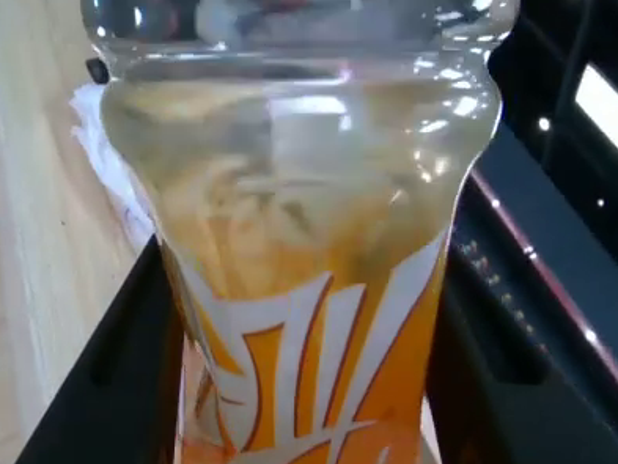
**Which is more close to camera, pixel (43, 260) or pixel (3, 373)?**
pixel (3, 373)

**please estimate depth for pixel (91, 143)
(Unit: inches)**
19.3 inches

**Work out how far pixel (80, 309) is from the camera's viewpoint. (Unit: inches)**
15.0 inches

**Which is at less depth: pixel (46, 158) or pixel (46, 376)?**
pixel (46, 376)

**Less than 20 inches between the lens and pixel (19, 345)?**
yes

